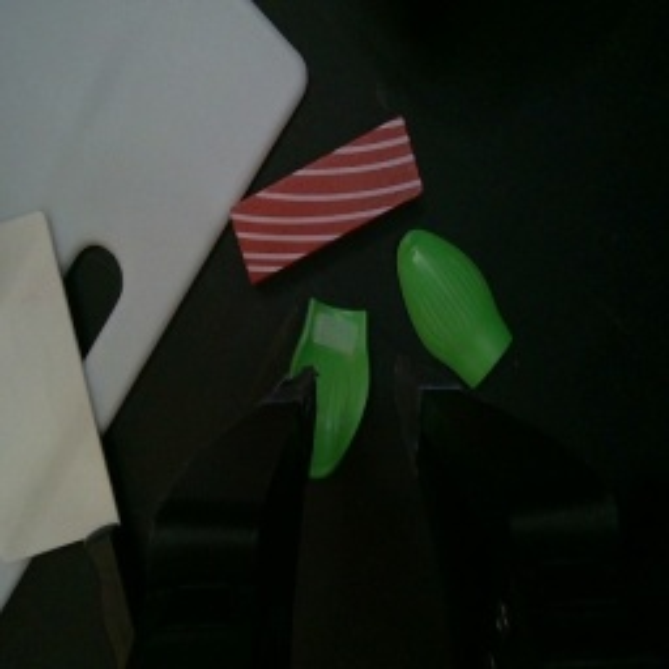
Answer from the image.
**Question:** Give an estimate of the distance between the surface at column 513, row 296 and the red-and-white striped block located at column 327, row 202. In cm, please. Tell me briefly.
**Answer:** Looks like 8.3 centimeters.

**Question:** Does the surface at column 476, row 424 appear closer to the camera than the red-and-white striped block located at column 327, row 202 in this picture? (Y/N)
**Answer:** Y

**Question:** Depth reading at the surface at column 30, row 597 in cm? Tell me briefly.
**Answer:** Looks like 17.7 centimeters.

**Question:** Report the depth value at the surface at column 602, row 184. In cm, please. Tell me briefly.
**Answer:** It's roughly 17.2 centimeters from the lens.

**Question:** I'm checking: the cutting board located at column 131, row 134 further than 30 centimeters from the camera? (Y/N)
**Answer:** N

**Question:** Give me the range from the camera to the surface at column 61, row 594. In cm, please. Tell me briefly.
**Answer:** Approximately 17.7 centimeters.

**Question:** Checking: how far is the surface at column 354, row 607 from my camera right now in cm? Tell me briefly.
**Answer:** Around 17.8 centimeters.

